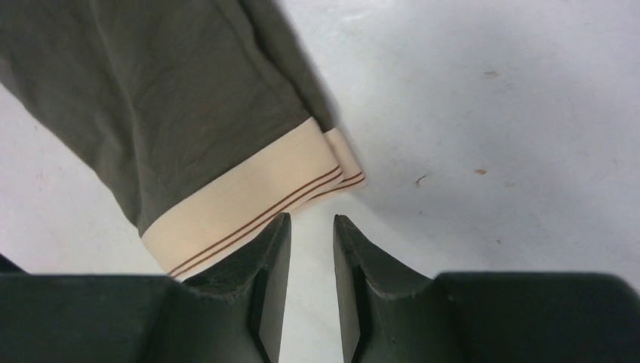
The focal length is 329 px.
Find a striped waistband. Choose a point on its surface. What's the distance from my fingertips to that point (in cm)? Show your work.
Where the fingertips would meet: at (310, 221), depth ≈ 14.9 cm
Striped waistband: at (249, 202), depth ≈ 16.9 cm
Forward = object depth − fingertip depth = 16.9 − 14.9 = 2.0 cm
Right of the fingertips ≈ -3.2 cm
Down from the fingertips ≈ -0.7 cm
Total distance = √(forward² + right² + down²) = √(2.0² + (-3.2)² + (-0.7)²) = 3.8 cm
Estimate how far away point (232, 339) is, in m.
0.056
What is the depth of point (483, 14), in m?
0.132
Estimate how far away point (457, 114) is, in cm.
15.2
